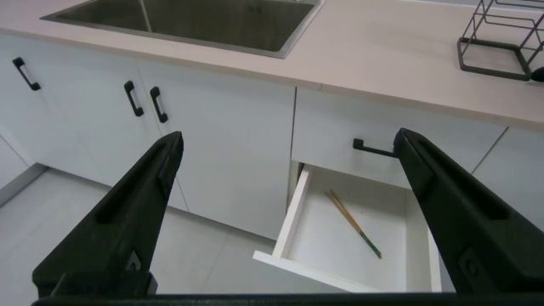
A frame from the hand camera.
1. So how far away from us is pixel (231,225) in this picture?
100.4 cm
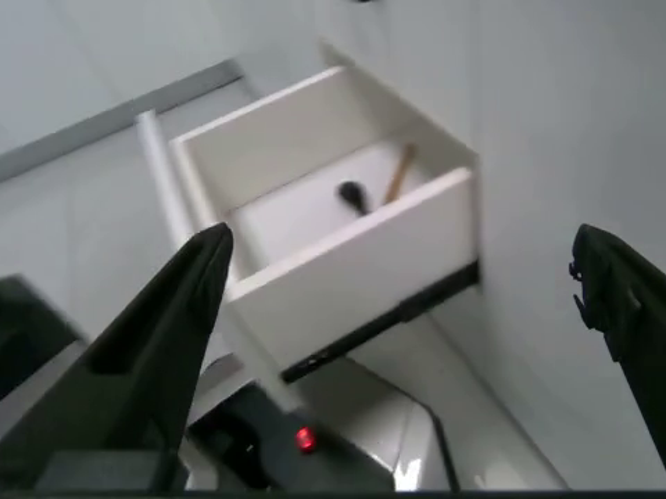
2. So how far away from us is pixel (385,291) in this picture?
49.0 cm
